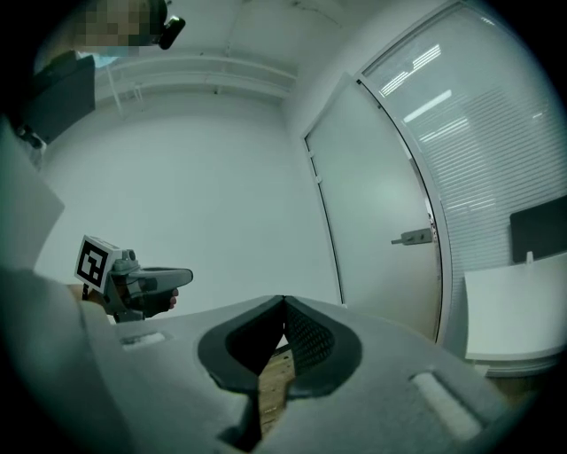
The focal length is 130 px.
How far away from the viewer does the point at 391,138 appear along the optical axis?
0.641 m

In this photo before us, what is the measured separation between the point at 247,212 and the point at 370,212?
1.026 metres

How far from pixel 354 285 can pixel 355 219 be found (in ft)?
1.896

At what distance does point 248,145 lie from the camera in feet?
4.502

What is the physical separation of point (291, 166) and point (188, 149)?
117.1 cm

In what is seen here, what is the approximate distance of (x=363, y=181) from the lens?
0.896m

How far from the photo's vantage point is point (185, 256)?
2.924 ft

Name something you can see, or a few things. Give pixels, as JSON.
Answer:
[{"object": "handle", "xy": [414, 237]}]

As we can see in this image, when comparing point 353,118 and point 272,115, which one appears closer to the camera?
point 353,118

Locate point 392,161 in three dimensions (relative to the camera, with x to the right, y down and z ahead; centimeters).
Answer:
(69.4, -42.5, 68.0)

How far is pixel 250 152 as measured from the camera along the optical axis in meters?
1.361

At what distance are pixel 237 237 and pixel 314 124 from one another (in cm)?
141.9

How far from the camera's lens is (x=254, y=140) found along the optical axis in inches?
56.24

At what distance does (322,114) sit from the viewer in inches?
43.89

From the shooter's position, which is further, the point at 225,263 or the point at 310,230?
the point at 310,230

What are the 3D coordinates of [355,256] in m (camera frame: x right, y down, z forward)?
(0.590, 0.249, 1.031)

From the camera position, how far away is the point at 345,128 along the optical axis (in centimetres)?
94.0
